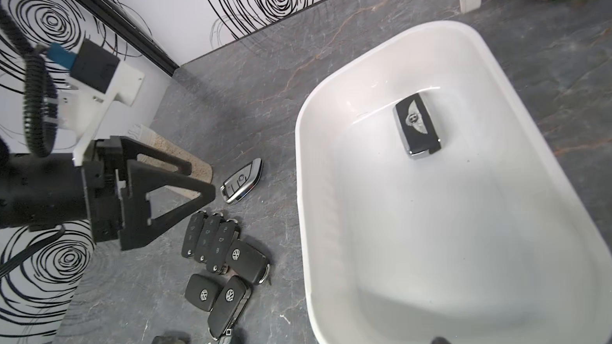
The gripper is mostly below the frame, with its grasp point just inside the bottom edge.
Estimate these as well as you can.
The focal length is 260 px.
[request] how far forward along the tool axis is the long black chrome-tipped car key at 213,220 relative to the finger tips
[reply] 25.4 centimetres
[request] How much do the fingers need to go left or right to get in line with the long black chrome-tipped car key at 213,220?
[reply] 12.6 centimetres to the left
